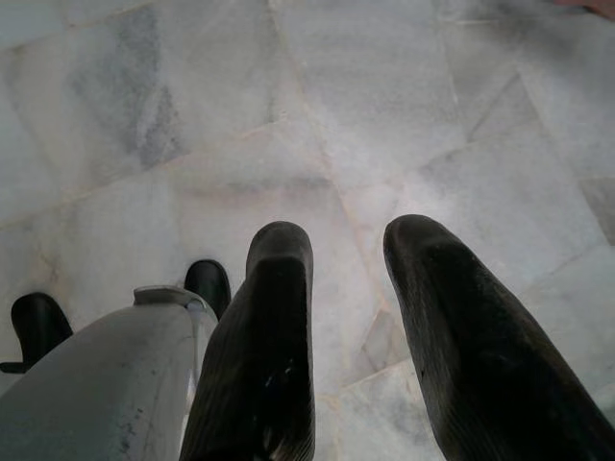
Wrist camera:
Operator: Is the floor at <384, 115> out past 100 cm from the camera?
A) Yes B) No
Robot: B
Operator: the depth at the point at <209, 143>?
A) 137.0 cm B) 92.7 cm C) 202.4 cm D) 62.8 cm
Robot: D
Operator: Please report the distance between the lens and the point at <11, 172>.
A) 94.5 cm B) 150.9 cm C) 59.2 cm D) 37.1 cm
Robot: C
Operator: Say the depth of the point at <528, 206>.
A) 243.3 cm B) 68.9 cm C) 129.4 cm
Robot: B
